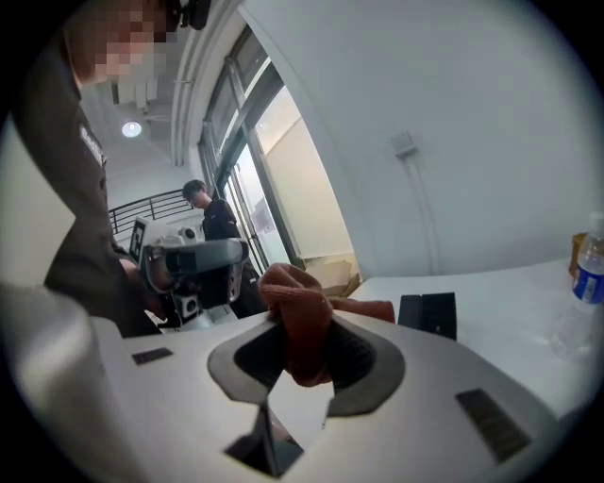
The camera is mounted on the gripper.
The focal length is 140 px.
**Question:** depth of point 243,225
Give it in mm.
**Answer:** 2133 mm

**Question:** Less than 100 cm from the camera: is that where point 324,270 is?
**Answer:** Yes

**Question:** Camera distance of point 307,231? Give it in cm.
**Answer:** 137.7 cm

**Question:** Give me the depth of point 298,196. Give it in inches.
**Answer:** 51.9 in

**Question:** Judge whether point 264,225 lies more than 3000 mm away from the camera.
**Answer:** No

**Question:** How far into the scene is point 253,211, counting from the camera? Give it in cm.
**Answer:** 191.3 cm

